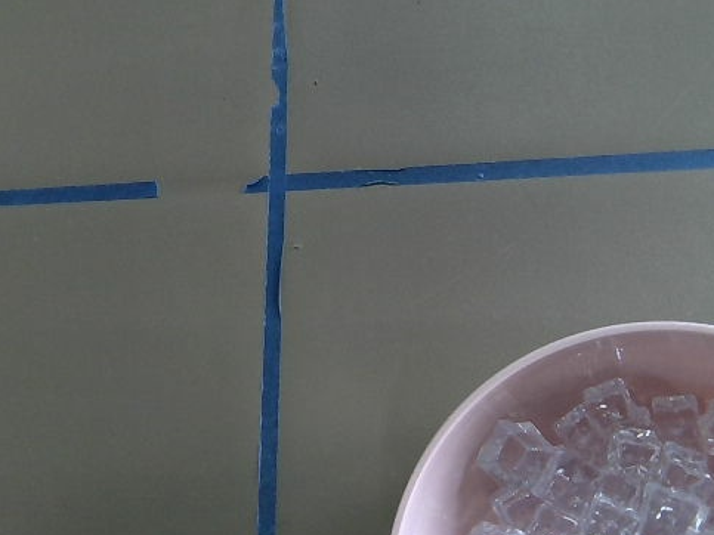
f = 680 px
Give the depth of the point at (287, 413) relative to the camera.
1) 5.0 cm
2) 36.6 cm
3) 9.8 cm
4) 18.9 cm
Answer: 2
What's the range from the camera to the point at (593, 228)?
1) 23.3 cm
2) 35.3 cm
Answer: 2
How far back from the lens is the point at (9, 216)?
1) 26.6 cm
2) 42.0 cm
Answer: 2
